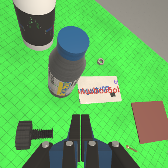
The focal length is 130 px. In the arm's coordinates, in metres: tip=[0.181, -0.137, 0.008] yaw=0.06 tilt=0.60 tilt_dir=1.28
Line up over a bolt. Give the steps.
Bolt: pixel (29, 134)
Going straight down, the gripper lands at: (67, 127)
Gap right in the image ≈ -0.055 m
Gap up in the image ≈ -0.012 m
Image right, in the arm's axes = (cos(yaw), sin(yaw)) = (cos(0.06), sin(0.06)) = (0.998, 0.060)
Image up, in the arm's axes = (-sin(yaw), cos(yaw)) = (-0.060, 0.998)
Move = gap right × image right + gap up × image up = -0.055 × (0.998, 0.060) + (-0.012) × (-0.060, 0.998) = (-0.054, -0.015) m
Target = tip + move = (0.181, -0.137) + (-0.054, -0.015) = (0.127, -0.152) m
Length of the move = √((-0.054)² + (-0.015)²) = 0.056 m
Lined up already (within 0.02 m)? 0.056 ≥ 0.02, so no
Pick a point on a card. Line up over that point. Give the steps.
Card: pixel (98, 89)
Going straight down, the gripper lands at: (67, 127)
Gap right in the image ≈ 0.058 m
Gap up in the image ≈ 0.070 m
Image right, in the arm's axes = (cos(yaw), sin(yaw)) = (cos(0.06), sin(0.06)) = (0.998, 0.060)
Image up, in the arm's axes = (-sin(yaw), cos(yaw)) = (-0.060, 0.998)
Move = gap right × image right + gap up × image up = 0.058 × (0.998, 0.060) + 0.070 × (-0.060, 0.998) = (0.054, 0.073) m
Target = tip + move = (0.181, -0.137) + (0.054, 0.073) = (0.235, -0.064) m
Length of the move = √(0.054² + 0.073²) = 0.091 m
Lined up already (within 0.02 m)? 0.091 ≥ 0.02, so no
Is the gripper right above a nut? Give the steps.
Nut: pixel (101, 60)
Going straight down, the gripper lands at: (67, 127)
Gap right in the image ≈ 0.066 m
Gap up in the image ≈ 0.134 m
Image right, in the arm's axes = (cos(yaw), sin(yaw)) = (cos(0.06), sin(0.06)) = (0.998, 0.060)
Image up, in the arm's axes = (-sin(yaw), cos(yaw)) = (-0.060, 0.998)
Move = gap right × image right + gap up × image up = 0.066 × (0.998, 0.060) + 0.134 × (-0.060, 0.998) = (0.058, 0.138) m
Target = tip + move = (0.181, -0.137) + (0.058, 0.138) = (0.239, 0.001) m
Length of the move = √(0.058² + 0.138²) = 0.150 m
Lined up (within 0.02 m)? 0.150 ≥ 0.02, so no
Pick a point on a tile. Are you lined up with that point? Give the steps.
Tile: pixel (151, 121)
Going straight down, the gripper lands at: (67, 127)
Gap right in the image ≈ 0.166 m
Gap up in the image ≈ 0.012 m
Image right, in the arm's axes = (cos(yaw), sin(yaw)) = (cos(0.06), sin(0.06)) = (0.998, 0.060)
Image up, in the arm's axes = (-sin(yaw), cos(yaw)) = (-0.060, 0.998)
Move = gap right × image right + gap up × image up = 0.166 × (0.998, 0.060) + 0.012 × (-0.060, 0.998) = (0.165, 0.022) m
Target = tip + move = (0.181, -0.137) + (0.165, 0.022) = (0.346, -0.115) m
Length of the move = √(0.165² + 0.022²) = 0.166 m
Lined up (within 0.02 m)? 0.166 ≥ 0.02, so no
